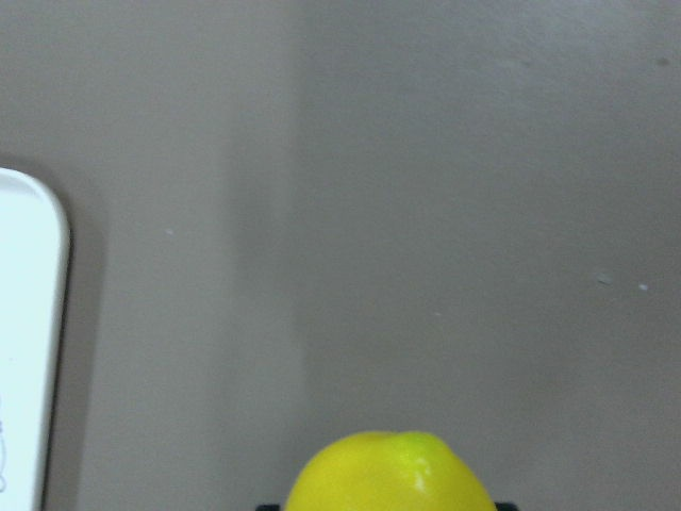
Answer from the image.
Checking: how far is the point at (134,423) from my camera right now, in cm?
Around 26.7 cm
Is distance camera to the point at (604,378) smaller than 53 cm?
Yes
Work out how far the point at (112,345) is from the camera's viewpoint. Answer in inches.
Around 10.5 in
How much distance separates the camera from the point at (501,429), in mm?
Around 228 mm
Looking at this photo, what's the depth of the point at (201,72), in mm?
Around 249 mm
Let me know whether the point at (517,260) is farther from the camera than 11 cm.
Yes
